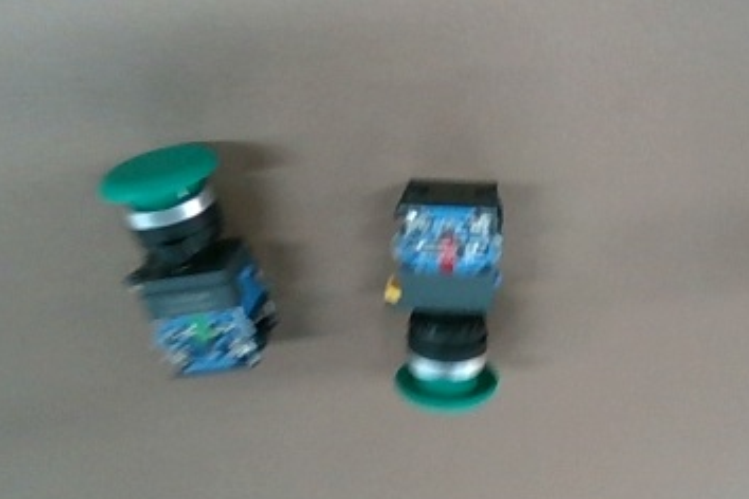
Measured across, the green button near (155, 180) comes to 3.7cm.
